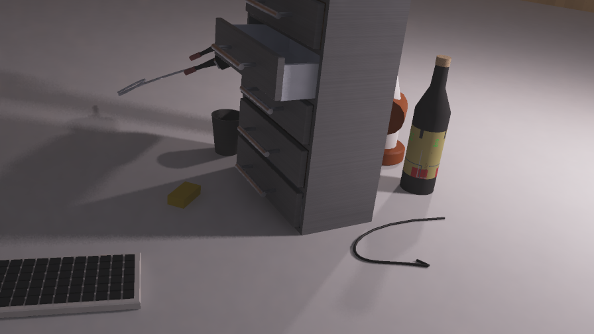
hey which is further back, the block at column 183, row 195 or the cup at column 225, row 131
[a] the cup [b] the block
-> a
Let me know the depth of the bottle at column 427, row 134.
[a] 0.19 m [b] 0.66 m [c] 1.24 m [d] 0.35 m
-> c
What is the depth value of the spot at column 310, row 65?
[a] 0.97 m [b] 0.45 m
-> a
Please tell me the depth of the spot at column 285, row 209 as seen from the camera.
[a] 1.13 m [b] 0.61 m
-> a
how far away is the spot at column 400, row 69 from the camera in this shot
[a] 3.74 m [b] 6.34 m [c] 10.77 m [d] 2.20 m
-> d
The spot at column 42, row 149 — depth?
[a] 0.66 m [b] 0.33 m [c] 1.32 m [d] 2.62 m
-> c
the spot at column 28, row 272 vs the spot at column 83, row 191, which is further away
[a] the spot at column 83, row 191 [b] the spot at column 28, row 272
-> a
